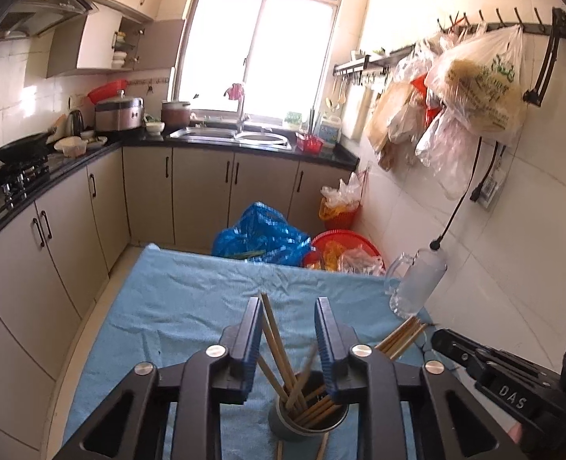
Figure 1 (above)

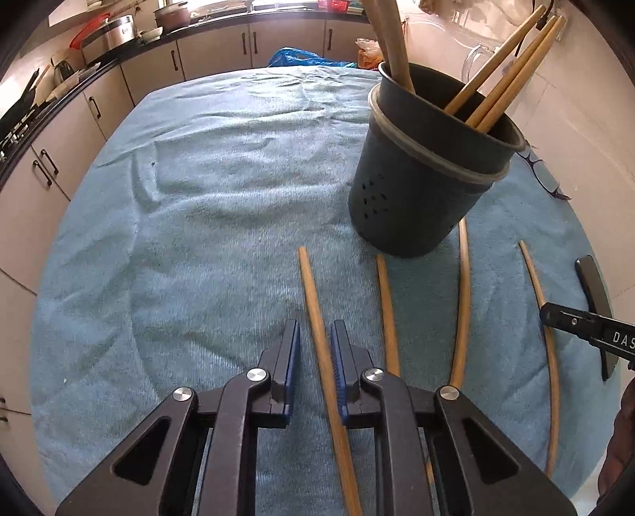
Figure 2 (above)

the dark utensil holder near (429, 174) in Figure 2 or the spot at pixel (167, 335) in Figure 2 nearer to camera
The dark utensil holder near (429, 174) in Figure 2 is closest.
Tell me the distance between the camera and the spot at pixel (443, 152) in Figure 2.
Roughly 8.0 cm from the viewpoint.
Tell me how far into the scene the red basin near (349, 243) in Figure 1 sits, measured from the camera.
Maybe 97.1 cm.
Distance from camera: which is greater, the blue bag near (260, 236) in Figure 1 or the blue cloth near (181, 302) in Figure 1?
I'd go with the blue bag.
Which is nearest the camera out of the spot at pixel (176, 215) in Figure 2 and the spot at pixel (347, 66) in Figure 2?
the spot at pixel (176, 215) in Figure 2
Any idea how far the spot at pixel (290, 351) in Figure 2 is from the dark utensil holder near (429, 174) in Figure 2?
~9.5 cm
